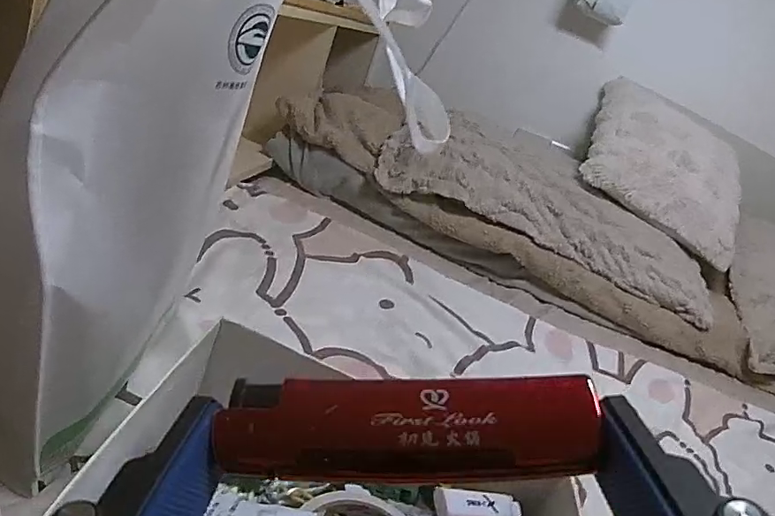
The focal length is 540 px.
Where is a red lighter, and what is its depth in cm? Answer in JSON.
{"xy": [513, 426], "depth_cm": 10.3}
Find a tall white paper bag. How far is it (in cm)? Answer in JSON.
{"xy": [116, 126], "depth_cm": 22.4}
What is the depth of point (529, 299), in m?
0.872
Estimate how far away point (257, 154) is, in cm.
90.9
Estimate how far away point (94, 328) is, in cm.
25.4
